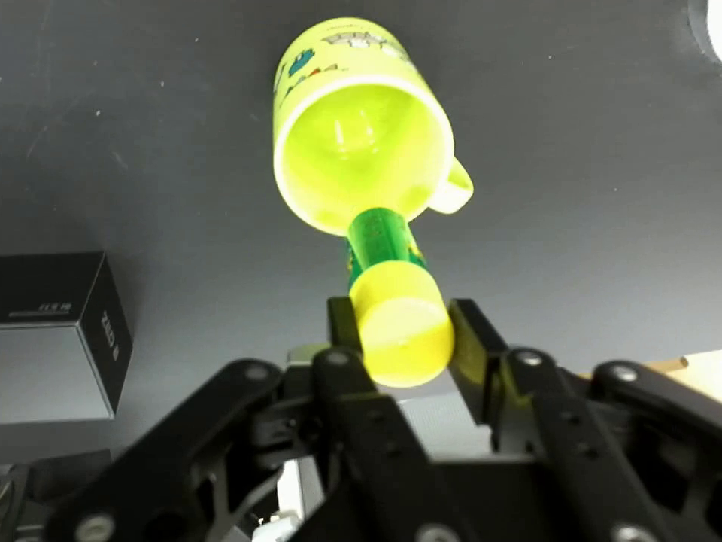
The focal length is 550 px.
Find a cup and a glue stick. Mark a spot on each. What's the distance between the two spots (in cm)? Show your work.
Cup: pixel (340, 64), depth ≈ 25.5 cm
Glue stick: pixel (381, 236), depth ≈ 19.5 cm
Gap across the image ≈ 8.4 cm
Depth gap = 25.5 - 19.5 = 6.0 cm
Total distance = √(gap across the image² + depth gap²) = √(8.4² + 6.0²) = 10.3 cm
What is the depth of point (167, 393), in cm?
52.4
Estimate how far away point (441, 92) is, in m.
0.352
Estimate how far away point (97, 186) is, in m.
0.377
